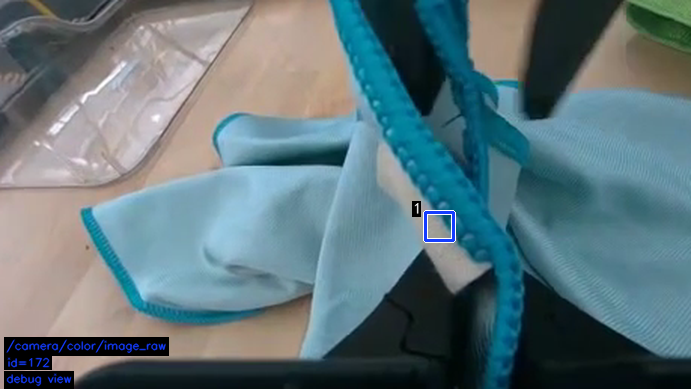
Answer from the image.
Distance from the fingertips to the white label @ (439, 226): 35 mm.
